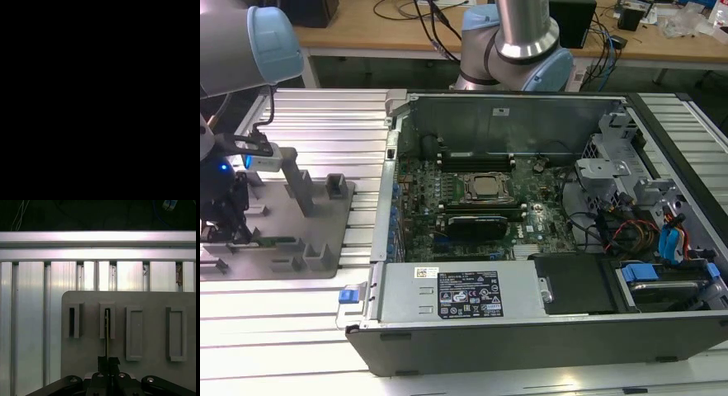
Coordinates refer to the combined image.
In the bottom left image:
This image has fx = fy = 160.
The ribbed aluminium table near 16,323 has a depth from the camera of 19.5 centimeters.
The camera is separated from the point at 78,374 by 18.3 centimeters.
The distance from the camera to the point at 115,302 is 18.5 centimeters.
Going straight from the point at 16,218 to the ribbed aluminium table near 16,323 covers 109.7 centimeters.
The real-world distance between the point at 70,311 and the point at 141,361 is approximately 9.8 centimeters.
